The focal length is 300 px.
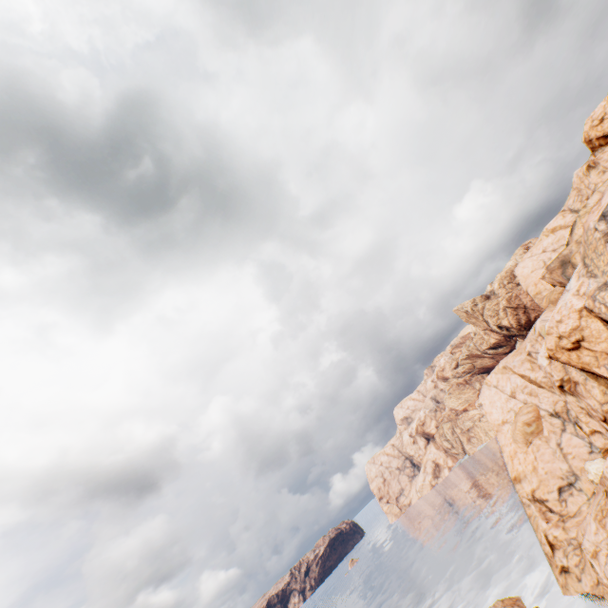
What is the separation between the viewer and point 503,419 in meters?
45.8

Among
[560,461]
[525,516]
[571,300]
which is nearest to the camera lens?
[571,300]

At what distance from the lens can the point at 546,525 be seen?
3672 centimetres

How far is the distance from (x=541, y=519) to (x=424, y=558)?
52350mm

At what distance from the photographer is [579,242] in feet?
106

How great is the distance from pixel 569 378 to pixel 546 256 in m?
24.7

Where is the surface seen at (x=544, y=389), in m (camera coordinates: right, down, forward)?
(30.70, 10.84, 38.75)

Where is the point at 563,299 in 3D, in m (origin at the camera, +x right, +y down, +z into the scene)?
(22.05, -0.36, 25.80)

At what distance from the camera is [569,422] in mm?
37000

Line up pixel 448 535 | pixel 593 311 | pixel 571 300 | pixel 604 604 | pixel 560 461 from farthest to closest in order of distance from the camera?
1. pixel 448 535
2. pixel 560 461
3. pixel 604 604
4. pixel 571 300
5. pixel 593 311

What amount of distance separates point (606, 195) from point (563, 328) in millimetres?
10661

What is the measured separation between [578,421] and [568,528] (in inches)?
616

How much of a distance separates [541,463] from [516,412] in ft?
21.4

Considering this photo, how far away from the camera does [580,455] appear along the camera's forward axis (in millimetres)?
35625

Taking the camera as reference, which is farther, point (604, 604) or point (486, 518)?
point (486, 518)

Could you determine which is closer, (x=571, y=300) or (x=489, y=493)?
(x=571, y=300)

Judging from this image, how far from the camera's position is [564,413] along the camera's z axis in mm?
37312

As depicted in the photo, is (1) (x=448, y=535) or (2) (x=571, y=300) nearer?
(2) (x=571, y=300)

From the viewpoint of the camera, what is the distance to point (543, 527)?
36.7 metres

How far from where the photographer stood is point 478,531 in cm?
6338

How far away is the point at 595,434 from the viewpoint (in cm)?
2839

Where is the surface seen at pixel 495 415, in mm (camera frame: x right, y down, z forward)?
(29615, 17269, 47031)

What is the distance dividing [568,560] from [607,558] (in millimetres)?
13119
